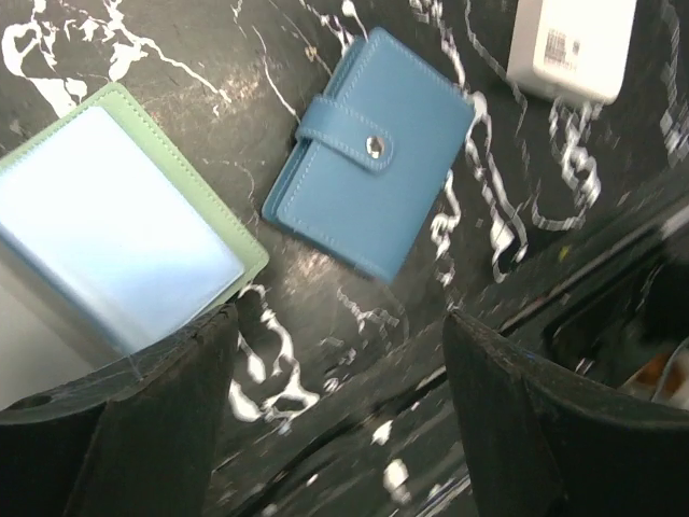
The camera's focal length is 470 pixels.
(1) To withdraw sideways from the white box at <571, 32>, should the gripper move to the left or to the right?
A) left
B) right
Solution: A) left
(2) Keeping the blue card holder at <387, 121> where it is, which way must the white box at <571, 32> be moved to reach it, right or left?
A) left
B) right
Solution: A) left
(3) In this photo, which way must the blue card holder at <387, 121> travel vertically to reach the white box at <571, 32>: up or down?
A) up
B) down
Solution: A) up
(4) Advancing 9.5 inches: do the gripper fingertips pass the white box at <571, 32>?
A) No
B) Yes
Solution: B) Yes
(5) Looking at this image, if the gripper moves 8 inches forward, will the fingertips travel beyond the blue card holder at <387, 121>?
A) No
B) Yes
Solution: B) Yes
